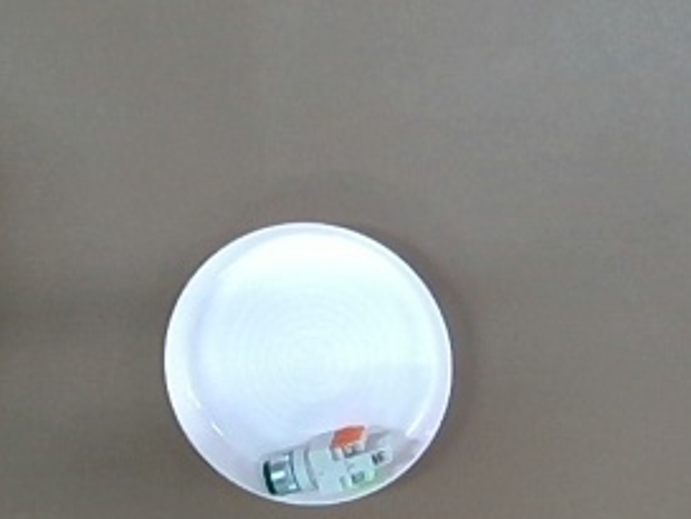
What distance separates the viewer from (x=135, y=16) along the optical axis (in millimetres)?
637

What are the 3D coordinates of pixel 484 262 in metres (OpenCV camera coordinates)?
(0.090, 0.002, 0.623)

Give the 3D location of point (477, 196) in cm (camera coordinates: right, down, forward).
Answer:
(8.4, -4.0, 61.9)

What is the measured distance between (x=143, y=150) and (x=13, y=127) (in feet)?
0.280

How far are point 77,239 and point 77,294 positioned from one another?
0.121 feet

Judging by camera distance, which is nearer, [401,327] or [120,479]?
[401,327]

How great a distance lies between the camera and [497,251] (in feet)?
2.037

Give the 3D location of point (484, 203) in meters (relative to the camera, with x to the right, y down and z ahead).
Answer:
(0.089, -0.035, 0.619)

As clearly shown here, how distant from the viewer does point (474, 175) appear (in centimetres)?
61.7

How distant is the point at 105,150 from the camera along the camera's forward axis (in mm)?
650

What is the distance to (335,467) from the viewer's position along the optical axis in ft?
2.016

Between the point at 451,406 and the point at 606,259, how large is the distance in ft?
0.454

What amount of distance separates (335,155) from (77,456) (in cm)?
27.0

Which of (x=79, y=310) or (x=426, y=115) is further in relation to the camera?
(x=79, y=310)

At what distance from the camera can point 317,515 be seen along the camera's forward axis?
659 millimetres

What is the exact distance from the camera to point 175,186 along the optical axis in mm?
646

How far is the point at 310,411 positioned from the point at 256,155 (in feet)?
0.554

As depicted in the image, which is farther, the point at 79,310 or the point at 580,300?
the point at 79,310

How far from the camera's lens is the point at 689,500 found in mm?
622

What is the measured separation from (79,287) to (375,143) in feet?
0.713

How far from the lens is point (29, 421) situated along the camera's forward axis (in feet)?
2.230
